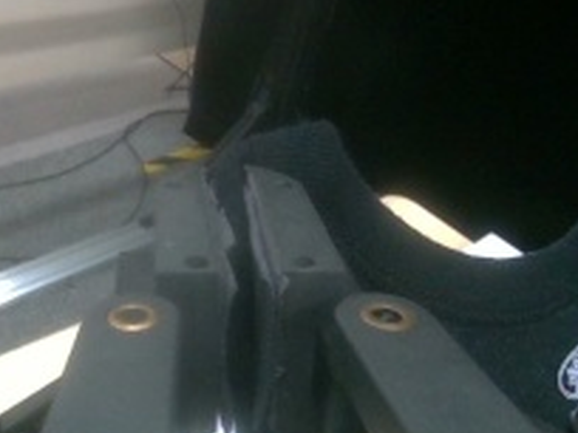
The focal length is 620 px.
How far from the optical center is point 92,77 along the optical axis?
200.3 cm

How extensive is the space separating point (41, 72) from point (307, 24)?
2.192 feet

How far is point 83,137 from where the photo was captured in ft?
5.689

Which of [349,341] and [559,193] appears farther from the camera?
[559,193]

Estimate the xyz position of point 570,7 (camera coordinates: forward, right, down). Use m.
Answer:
(1.202, 0.496, -0.380)

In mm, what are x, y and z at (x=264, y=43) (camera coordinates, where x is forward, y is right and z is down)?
(1492, -62, -421)

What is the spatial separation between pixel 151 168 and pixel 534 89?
0.953 metres

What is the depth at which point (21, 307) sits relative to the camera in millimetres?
1220

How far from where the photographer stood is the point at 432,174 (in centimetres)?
151.0

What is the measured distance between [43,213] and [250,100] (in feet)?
1.963

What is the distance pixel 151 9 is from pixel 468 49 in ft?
2.669

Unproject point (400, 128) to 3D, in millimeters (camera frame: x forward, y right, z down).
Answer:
(1502, 251, -207)

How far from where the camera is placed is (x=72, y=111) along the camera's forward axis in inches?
71.72

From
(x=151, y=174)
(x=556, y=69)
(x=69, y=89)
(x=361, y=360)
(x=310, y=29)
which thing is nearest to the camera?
(x=361, y=360)

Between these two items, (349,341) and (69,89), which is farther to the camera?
(69,89)

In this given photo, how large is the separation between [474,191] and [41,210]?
3.336ft

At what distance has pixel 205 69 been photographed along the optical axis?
1517 mm

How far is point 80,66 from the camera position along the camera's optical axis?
60.61 inches

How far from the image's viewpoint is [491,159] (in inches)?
55.71

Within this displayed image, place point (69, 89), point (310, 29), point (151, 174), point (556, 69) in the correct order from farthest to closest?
point (69, 89) → point (151, 174) → point (310, 29) → point (556, 69)

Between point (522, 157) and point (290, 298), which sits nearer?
point (290, 298)

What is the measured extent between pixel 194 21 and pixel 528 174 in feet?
3.235

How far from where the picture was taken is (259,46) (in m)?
1.491
